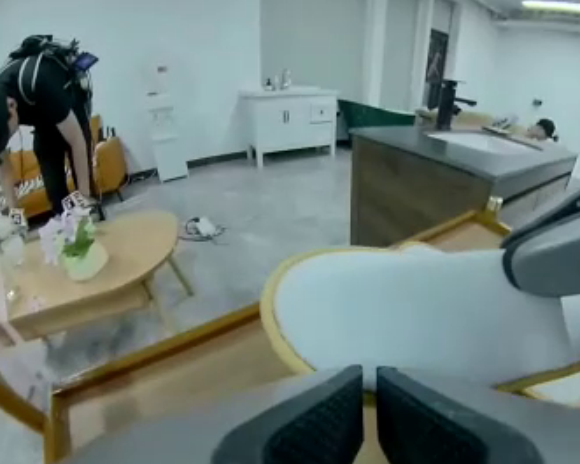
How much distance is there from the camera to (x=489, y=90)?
398.7cm

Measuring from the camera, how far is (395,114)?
9.741ft

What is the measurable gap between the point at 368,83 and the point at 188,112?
2.38 m

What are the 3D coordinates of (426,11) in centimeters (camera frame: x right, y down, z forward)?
(183.1, -343.8, 298.9)

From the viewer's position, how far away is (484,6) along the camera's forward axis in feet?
9.71

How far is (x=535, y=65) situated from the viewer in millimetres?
3018

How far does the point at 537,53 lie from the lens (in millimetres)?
2894

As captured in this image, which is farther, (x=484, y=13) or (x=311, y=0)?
(x=484, y=13)

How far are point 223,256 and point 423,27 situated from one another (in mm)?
4313

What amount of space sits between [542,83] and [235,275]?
5.79m

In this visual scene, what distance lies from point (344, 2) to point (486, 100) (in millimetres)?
3543

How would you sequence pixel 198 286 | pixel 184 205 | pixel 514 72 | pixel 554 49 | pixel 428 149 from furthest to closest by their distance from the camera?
pixel 514 72, pixel 554 49, pixel 184 205, pixel 198 286, pixel 428 149

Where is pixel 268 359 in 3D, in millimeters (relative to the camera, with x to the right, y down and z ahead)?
(-24, 119, 240)

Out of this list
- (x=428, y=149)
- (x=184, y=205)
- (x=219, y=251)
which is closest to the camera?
(x=428, y=149)

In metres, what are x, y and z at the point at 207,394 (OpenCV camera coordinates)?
(-0.078, 0.139, 0.215)

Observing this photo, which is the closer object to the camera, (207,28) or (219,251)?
(219,251)

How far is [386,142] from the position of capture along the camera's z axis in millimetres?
628

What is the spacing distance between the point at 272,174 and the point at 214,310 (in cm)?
176.1

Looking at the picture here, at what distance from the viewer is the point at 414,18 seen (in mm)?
3112

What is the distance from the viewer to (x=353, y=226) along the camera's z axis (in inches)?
35.72

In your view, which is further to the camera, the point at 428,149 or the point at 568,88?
the point at 568,88

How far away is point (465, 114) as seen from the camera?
3064mm

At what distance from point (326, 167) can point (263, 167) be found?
26.77 inches
